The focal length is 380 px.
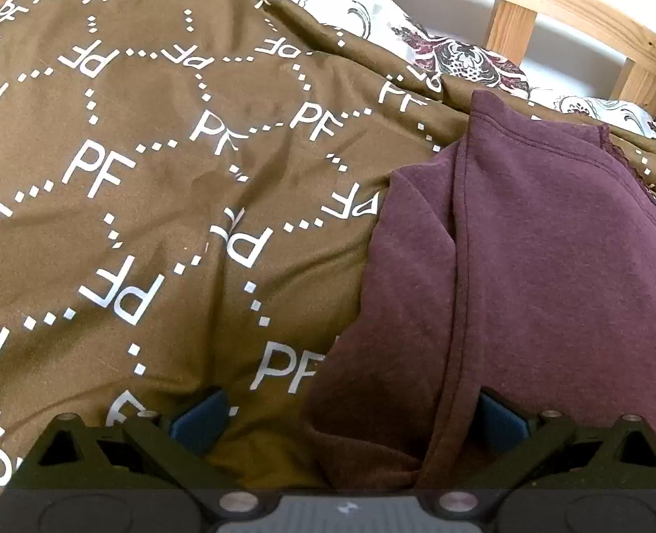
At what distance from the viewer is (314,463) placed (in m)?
0.124

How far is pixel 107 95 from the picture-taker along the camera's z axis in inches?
6.41

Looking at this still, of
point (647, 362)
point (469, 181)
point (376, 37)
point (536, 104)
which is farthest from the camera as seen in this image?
point (376, 37)

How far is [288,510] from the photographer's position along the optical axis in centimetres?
5.3

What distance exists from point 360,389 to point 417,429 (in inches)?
1.03

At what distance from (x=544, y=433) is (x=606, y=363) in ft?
0.288

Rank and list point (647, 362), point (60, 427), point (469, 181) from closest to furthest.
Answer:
point (60, 427) → point (647, 362) → point (469, 181)

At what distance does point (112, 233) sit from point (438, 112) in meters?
0.208

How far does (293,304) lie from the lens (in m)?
0.166

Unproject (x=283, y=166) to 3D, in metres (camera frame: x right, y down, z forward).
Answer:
(-0.025, -0.056, 0.202)

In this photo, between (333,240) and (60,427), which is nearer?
(60,427)

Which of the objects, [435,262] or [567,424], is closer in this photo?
[567,424]

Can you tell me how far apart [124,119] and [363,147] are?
14.0 centimetres

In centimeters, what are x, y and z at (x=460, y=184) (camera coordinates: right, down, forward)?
(6.7, -4.3, 18.0)

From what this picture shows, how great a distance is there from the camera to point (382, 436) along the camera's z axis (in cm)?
12.7

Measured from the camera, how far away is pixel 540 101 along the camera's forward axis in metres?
0.310

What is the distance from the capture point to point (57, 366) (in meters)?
0.116

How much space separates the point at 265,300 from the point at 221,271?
0.076ft

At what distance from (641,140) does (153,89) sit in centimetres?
34.6

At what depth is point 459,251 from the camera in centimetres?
16.1

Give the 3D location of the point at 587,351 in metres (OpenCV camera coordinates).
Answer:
(0.114, 0.035, 0.134)

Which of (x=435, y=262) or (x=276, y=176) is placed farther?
(x=276, y=176)

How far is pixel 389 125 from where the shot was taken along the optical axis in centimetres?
23.4
